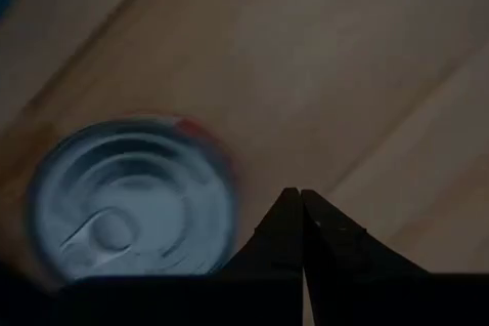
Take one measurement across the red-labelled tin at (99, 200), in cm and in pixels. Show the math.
Physical size ~ 8.3 cm
Edges: (26, 205), (234, 192)
Apparent size = sqrt((234 - 26)**2 + (205 - 192)**2) = 208 px
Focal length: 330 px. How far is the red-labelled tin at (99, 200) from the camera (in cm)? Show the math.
Depth = focal length * physical size / apparent size = 330 * 8.3 / 208 = 13.2 cm
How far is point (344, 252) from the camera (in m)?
0.064
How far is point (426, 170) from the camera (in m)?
0.183
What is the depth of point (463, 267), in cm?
20.0
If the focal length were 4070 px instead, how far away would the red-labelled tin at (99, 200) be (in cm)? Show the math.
Depth = focal length * physical size / apparent size = 4070 * 8.3 / 208 = 162.4 cm
